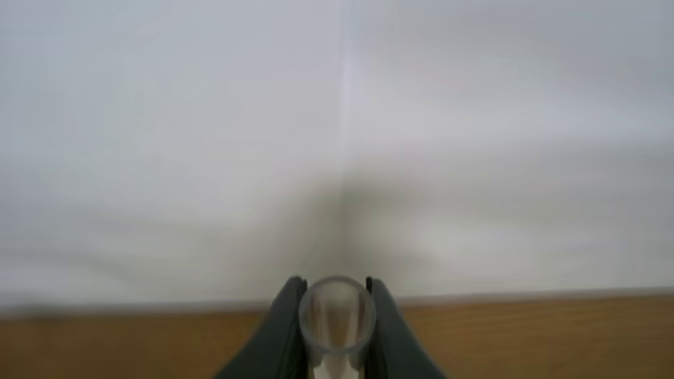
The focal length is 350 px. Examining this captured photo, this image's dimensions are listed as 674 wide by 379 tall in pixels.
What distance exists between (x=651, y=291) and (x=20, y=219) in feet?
2.18

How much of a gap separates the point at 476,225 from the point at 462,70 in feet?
0.51

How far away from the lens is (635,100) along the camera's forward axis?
233mm

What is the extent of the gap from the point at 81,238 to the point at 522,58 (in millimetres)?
398

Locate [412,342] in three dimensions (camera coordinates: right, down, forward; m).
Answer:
(0.015, 0.030, 0.069)

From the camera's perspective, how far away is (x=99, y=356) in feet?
1.21

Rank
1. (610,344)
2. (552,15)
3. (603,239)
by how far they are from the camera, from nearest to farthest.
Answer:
(552,15)
(603,239)
(610,344)

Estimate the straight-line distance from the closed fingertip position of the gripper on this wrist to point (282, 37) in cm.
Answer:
16.8

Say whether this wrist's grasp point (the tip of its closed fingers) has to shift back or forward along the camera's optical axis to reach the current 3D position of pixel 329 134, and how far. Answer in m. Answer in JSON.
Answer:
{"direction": "forward", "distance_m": 0.154}

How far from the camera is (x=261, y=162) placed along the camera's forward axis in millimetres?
267

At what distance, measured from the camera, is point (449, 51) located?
21.3 cm

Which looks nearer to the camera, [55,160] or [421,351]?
[421,351]

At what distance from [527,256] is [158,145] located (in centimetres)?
35.7

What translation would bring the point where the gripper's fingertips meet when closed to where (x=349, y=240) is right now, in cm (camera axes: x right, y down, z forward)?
(1.1, 1.6, 23.2)

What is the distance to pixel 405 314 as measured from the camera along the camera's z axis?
0.40m

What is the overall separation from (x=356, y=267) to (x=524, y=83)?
0.23 meters

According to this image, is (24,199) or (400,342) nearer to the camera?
(400,342)

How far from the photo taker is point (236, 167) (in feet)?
0.89

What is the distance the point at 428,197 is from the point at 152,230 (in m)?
0.25

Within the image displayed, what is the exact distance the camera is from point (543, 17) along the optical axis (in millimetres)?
199

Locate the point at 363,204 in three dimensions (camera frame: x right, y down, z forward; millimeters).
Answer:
(23, 10, 298)

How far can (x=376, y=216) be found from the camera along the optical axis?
0.31 meters

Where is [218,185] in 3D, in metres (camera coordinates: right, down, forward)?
(-0.097, -0.006, 0.281)

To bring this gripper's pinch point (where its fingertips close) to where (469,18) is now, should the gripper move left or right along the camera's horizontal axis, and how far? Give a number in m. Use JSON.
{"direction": "right", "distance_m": 0.077}

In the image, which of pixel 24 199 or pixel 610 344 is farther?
pixel 610 344

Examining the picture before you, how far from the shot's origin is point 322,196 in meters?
0.29

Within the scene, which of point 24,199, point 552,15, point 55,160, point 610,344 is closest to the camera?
point 552,15
